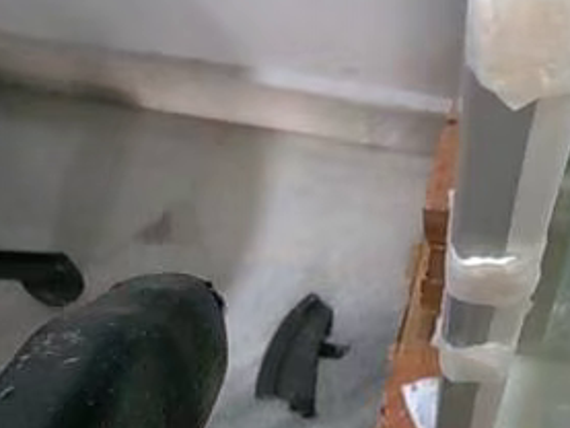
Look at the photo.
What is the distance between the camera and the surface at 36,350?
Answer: Close to 8.3 cm.
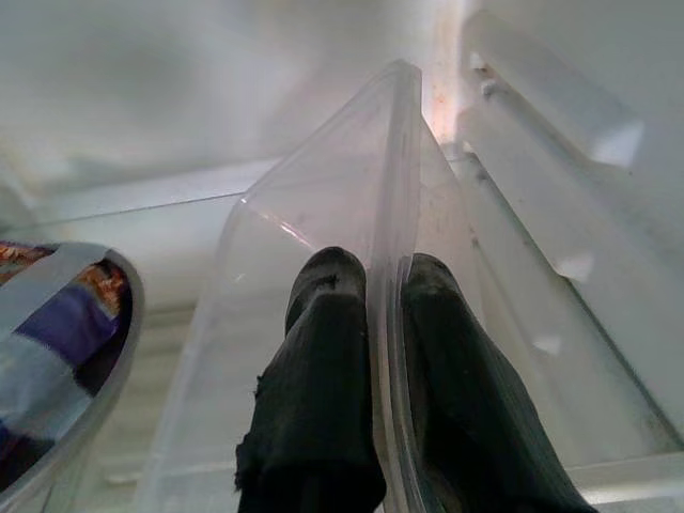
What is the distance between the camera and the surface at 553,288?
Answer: Close to 20.4 cm.
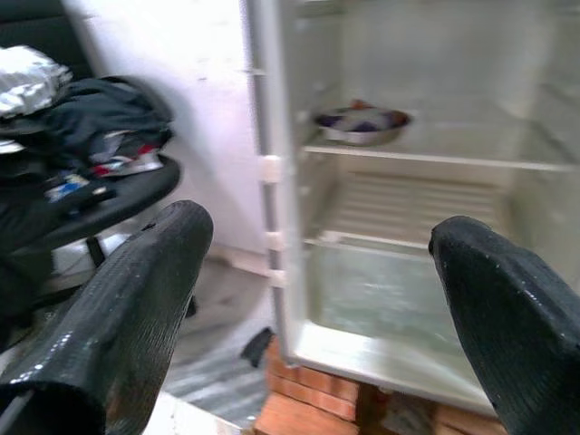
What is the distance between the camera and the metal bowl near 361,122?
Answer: Close to 55.9 cm.
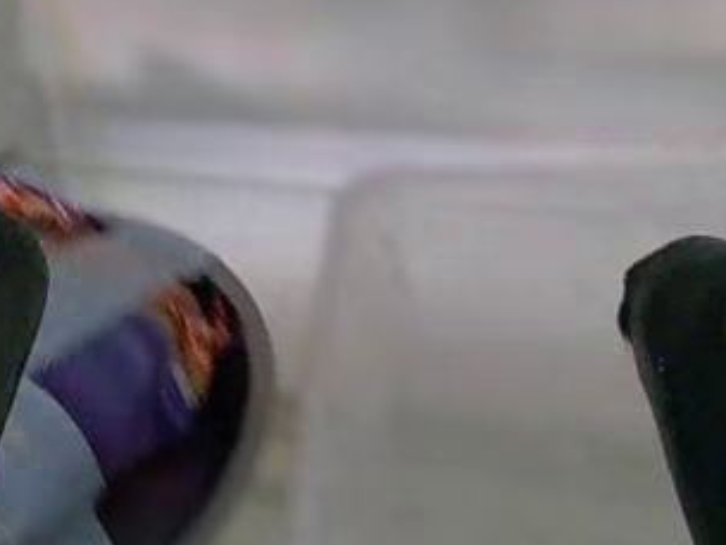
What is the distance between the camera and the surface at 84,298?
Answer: Close to 21.1 cm.
